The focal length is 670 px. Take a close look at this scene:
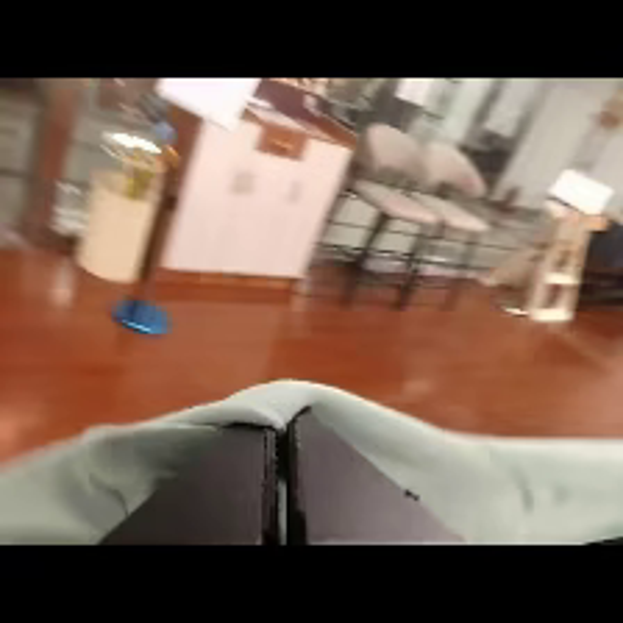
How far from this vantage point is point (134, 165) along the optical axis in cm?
194.2

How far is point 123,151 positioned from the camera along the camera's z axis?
1928mm

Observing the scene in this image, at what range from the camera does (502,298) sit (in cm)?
356.0
